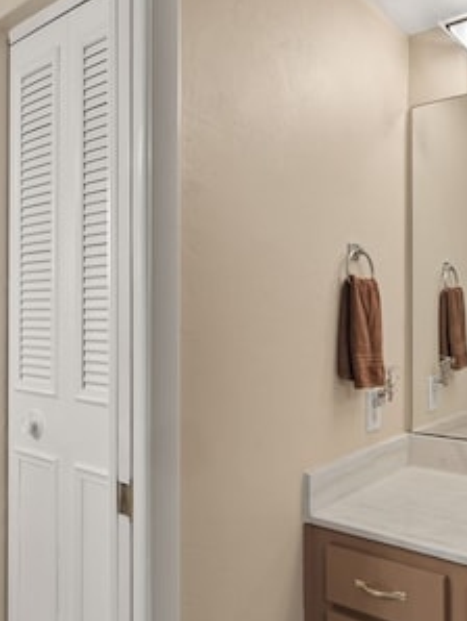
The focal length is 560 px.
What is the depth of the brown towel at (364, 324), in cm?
149.0
